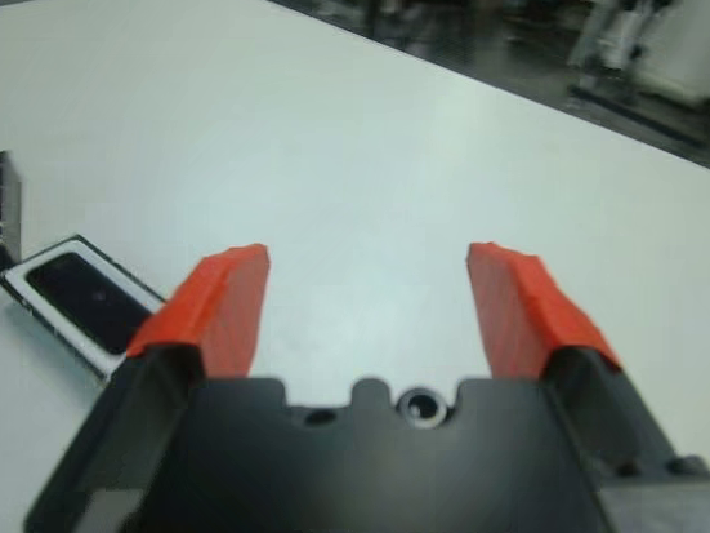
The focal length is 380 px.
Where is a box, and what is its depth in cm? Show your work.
Location: (28, 285)
Opposite edges: (52, 328), (114, 262)
Apparent span = sqrt((114 - 52)**2 + (328 - 262)**2) = 91 px
Actual span ~ 4.7 cm
Depth = focal length * actual span / apparent span = 380 * 4.7 / 91 = 19.6 cm
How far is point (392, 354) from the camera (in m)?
0.223
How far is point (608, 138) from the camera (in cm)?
47.2
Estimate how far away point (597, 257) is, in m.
0.309
